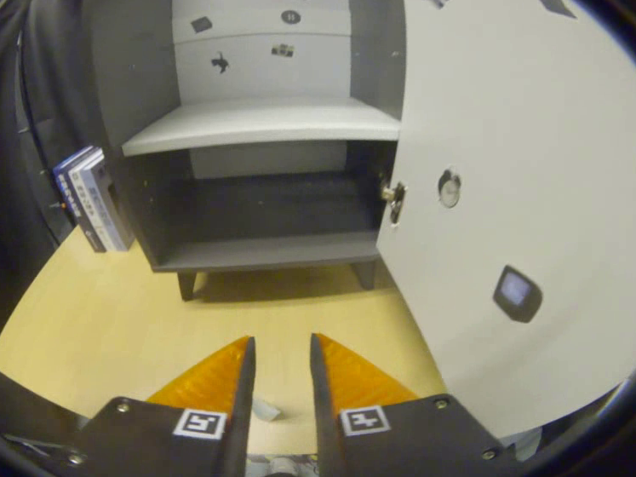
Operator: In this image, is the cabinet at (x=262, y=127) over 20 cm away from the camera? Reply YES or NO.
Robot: YES
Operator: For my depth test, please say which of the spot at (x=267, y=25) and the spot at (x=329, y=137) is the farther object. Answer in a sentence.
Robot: That would be the spot at (x=267, y=25).
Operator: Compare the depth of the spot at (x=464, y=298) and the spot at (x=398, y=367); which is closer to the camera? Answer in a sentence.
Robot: That's the spot at (x=464, y=298).
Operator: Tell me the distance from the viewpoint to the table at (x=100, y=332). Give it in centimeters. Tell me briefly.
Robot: Estimated at 34.5 cm.
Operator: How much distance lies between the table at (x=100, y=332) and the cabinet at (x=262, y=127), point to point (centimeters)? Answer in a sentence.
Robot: I'd say 46.0 cm.
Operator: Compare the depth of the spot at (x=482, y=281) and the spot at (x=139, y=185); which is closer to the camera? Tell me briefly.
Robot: Closer: the spot at (x=482, y=281)
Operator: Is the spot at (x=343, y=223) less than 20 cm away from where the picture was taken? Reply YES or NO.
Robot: NO
